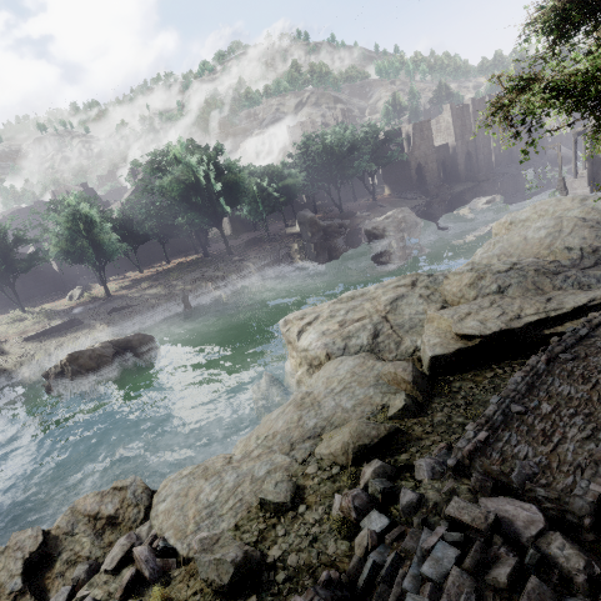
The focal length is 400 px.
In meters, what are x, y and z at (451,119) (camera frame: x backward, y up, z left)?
(-66.34, 29.37, -24.00)

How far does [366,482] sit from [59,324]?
89.7ft

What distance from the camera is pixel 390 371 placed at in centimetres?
1094

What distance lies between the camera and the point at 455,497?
6456 millimetres

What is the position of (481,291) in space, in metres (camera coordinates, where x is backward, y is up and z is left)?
(-14.38, 0.33, -6.10)

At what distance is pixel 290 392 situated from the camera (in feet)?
52.3

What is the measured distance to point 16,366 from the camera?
23.2 m

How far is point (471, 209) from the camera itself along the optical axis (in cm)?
4644

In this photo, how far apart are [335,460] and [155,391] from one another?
13.2 metres

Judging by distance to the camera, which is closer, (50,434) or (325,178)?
(50,434)

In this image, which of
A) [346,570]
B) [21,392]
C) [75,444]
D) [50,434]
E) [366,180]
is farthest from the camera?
[366,180]

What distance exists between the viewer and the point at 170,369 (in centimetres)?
2180

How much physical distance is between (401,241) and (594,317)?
89.3 feet

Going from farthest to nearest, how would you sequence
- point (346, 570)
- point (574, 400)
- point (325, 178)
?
1. point (325, 178)
2. point (574, 400)
3. point (346, 570)

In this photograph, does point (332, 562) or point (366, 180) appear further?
point (366, 180)

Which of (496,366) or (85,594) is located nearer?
(85,594)

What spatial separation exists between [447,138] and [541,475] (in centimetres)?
7138

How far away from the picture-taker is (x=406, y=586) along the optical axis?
5200 millimetres

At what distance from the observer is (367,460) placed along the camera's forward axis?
8.49 m

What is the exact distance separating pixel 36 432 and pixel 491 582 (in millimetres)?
19257

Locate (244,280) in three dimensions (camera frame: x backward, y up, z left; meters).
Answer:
(-35.27, 1.84, 5.16)

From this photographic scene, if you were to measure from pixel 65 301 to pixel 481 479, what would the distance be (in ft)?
122

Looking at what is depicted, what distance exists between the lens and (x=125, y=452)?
14466 mm
